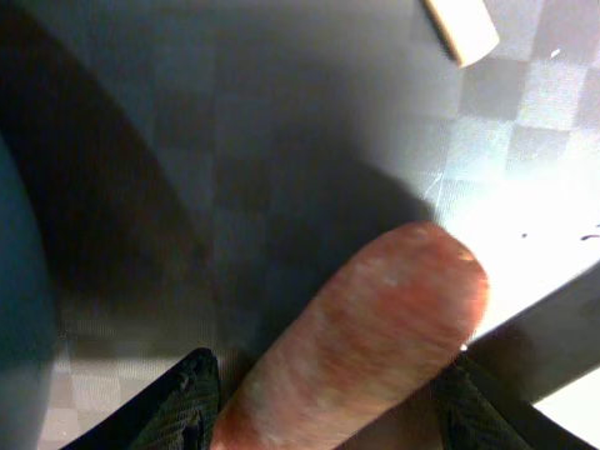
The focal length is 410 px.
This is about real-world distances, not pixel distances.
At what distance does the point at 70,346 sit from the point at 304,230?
0.226ft

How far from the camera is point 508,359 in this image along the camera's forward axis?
98 millimetres

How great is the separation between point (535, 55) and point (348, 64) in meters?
0.037

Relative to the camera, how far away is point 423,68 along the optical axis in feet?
0.262

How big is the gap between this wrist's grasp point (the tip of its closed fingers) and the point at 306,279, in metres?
0.021

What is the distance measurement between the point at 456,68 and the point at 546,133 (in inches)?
0.96

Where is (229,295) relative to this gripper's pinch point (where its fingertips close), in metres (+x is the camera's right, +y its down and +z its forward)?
(-0.021, -0.017, 0.005)

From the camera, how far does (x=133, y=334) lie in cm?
10.5

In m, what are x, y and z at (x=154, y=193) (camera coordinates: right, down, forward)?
(-0.032, -0.007, 0.092)

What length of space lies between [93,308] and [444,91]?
9.6 centimetres

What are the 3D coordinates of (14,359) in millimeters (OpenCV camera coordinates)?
(-43, 20, 62)

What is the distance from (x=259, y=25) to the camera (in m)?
0.079

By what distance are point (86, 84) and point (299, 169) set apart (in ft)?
0.152

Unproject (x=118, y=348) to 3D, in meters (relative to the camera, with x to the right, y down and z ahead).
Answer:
(-0.047, 0.032, 0.107)

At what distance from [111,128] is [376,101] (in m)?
0.056

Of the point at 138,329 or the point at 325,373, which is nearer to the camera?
the point at 325,373

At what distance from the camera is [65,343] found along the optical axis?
0.350 ft

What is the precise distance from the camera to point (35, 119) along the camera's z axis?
0.286ft

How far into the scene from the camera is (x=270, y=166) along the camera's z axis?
88 millimetres

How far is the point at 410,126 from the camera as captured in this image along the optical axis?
0.084 metres

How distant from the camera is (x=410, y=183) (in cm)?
8.8

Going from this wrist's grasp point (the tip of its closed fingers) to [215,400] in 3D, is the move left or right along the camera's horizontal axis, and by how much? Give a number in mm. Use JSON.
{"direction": "left", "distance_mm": 24}
